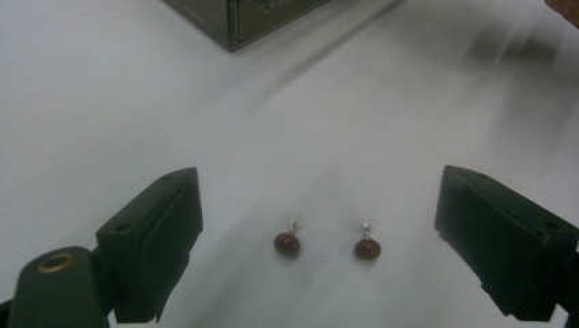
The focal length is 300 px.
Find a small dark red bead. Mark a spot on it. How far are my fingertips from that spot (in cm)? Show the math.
Where the fingertips would meet: at (316, 181), depth: about 11.2 cm
Small dark red bead: at (286, 242), depth: about 12.6 cm
Ahead = object depth - fingertip depth = 12.6 - 11.2 = 1.4 cm
Right of the fingertips: about -1.2 cm
Down from the fingertips: about 2.7 cm
Distance = sqrt(ahead^2 + right^2 + down^2) = sqrt(1.4^2 + (-1.2)^2 + 2.7^2) = 3.3 cm
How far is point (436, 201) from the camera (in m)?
0.153
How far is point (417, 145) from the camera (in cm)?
17.1
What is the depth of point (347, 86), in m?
0.188
